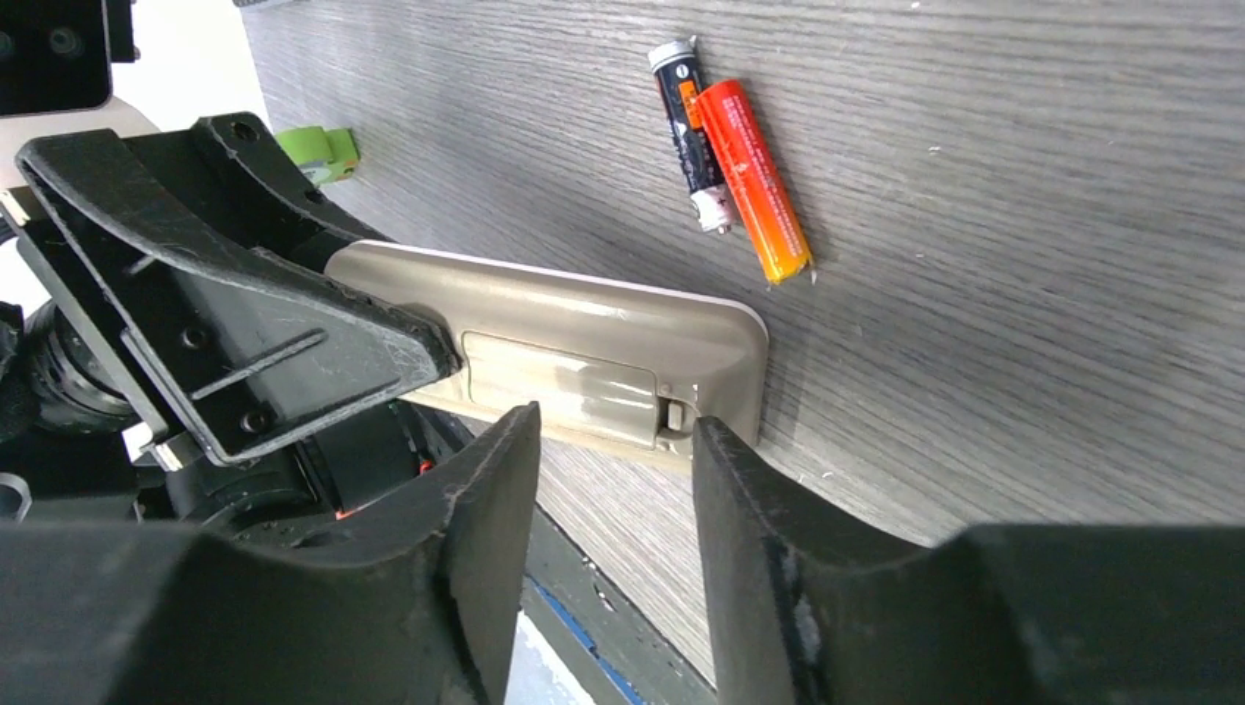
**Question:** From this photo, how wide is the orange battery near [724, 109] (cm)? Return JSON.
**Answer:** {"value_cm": 1.0}

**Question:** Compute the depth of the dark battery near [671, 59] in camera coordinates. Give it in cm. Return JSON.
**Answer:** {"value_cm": 13.8}

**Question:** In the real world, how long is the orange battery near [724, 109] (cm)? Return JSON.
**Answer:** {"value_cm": 4.3}

